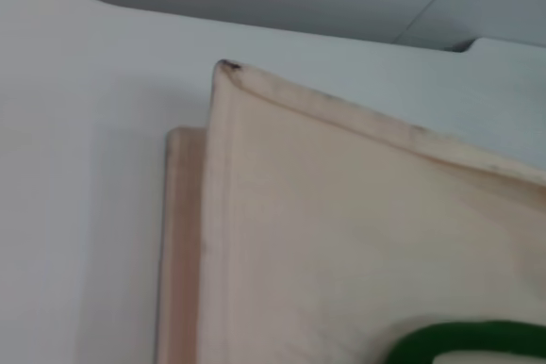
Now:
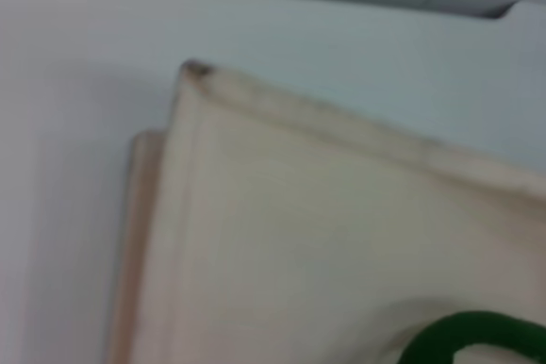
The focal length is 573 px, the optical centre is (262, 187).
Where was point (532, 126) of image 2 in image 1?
[497, 140]
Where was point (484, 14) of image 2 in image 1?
[450, 49]
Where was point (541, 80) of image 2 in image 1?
[502, 103]
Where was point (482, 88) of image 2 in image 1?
[452, 107]
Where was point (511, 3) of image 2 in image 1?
[472, 39]
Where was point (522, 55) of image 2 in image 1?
[485, 82]
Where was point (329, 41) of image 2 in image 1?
[323, 62]
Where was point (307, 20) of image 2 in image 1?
[304, 45]
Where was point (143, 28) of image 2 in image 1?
[172, 46]
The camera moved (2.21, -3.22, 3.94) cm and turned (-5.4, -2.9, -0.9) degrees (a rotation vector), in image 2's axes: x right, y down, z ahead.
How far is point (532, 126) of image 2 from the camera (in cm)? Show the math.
In image 1: (497, 140)
Lens distortion: small
Without the rotation = (497, 140) rotated by (5.4, 2.9, 0.9) degrees = (536, 87)
Shift in y = 87 - 126 = -39 px
Pixels from centre = 87 - 187 = -100 px
Depth = (focal length * move down - pixels from centre * move ahead) / shift = (573 * (-3.22) - (-100) * 3.94) / (-39) = (-1845.06 - (-394)) / (-39) = -1451.06 / (-39) = 37.2 cm
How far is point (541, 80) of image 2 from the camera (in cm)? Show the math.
In image 1: (502, 103)
Lens distortion: small
Without the rotation = (502, 103) rotated by (5.4, 2.9, 0.9) degrees = (544, 48)
Shift in y = 48 - 80 = -32 px
Pixels from centre = 48 - 187 = -139 px
Depth = (focal length * move down - pixels from centre * move ahead) / shift = (573 * (-3.22) - (-139) * 3.94) / (-32) = (-1845.06 - (-547.66)) / (-32) = -1297.4 / (-32) = 40.5 cm
